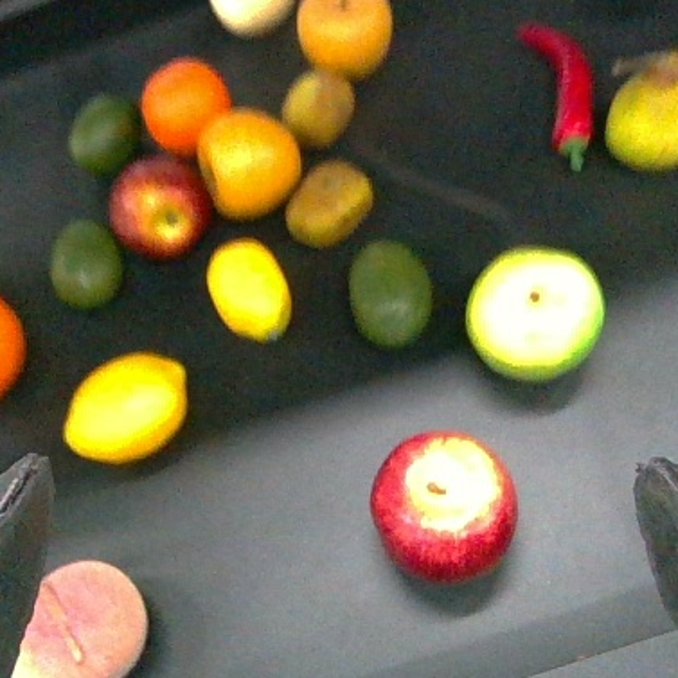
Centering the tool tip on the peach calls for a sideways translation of 0.128 metres to the left.
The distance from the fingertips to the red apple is 0.329 metres.
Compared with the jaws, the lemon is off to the left.
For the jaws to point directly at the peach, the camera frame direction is down.
